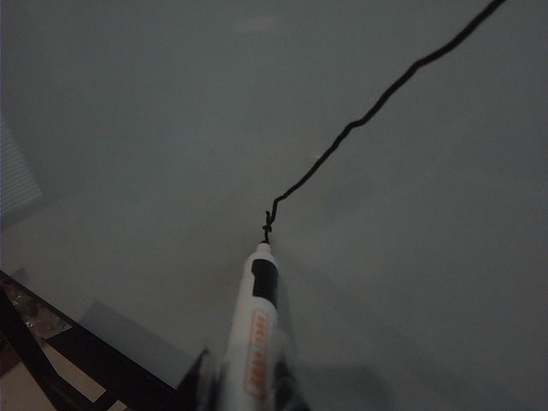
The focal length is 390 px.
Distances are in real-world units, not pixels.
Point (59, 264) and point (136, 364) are 5.6 in apart.
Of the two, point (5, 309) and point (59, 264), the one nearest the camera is point (59, 264).
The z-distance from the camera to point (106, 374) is 16.8 in.
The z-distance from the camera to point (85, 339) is 18.6 in.
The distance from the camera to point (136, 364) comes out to 17.0 in.
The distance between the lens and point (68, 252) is 16.2 in.
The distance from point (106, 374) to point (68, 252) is 5.5 in.
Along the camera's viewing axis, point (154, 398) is 15.7 in out.
